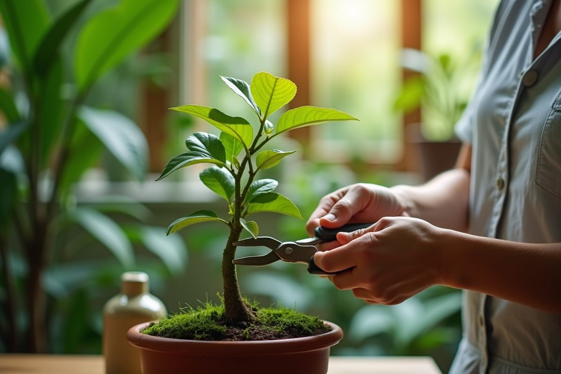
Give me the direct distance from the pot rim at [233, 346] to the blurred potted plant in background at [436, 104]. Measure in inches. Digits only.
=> 56.3
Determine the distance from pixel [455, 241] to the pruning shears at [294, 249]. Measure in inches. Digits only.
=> 7.9
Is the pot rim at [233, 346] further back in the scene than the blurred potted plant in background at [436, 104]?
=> no
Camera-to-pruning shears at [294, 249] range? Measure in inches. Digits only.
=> 42.1
